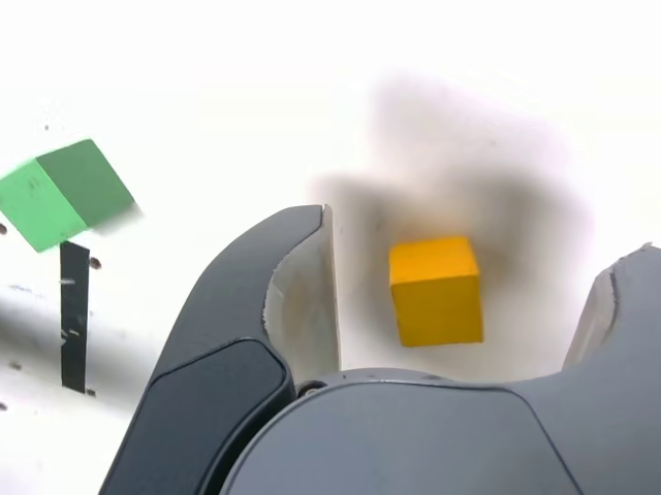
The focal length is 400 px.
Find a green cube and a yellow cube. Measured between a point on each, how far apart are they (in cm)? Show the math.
Green cube: pixel (65, 191), depth ~ 19.3 cm
Yellow cube: pixel (435, 273), depth ~ 18.1 cm
Difference in the image plane ~ 17.9 cm
Depth difference = 19.3 - 18.1 = 1.2 cm
Straight-line distance = sqrt(difference in the image plane**2 + depth difference**2) = sqrt(17.9**2 + 1.2**2) = 17.9 cm
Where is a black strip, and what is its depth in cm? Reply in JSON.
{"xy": [74, 257], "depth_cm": 26.2}
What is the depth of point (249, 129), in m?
0.204
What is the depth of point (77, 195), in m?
0.199
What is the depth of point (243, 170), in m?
0.215
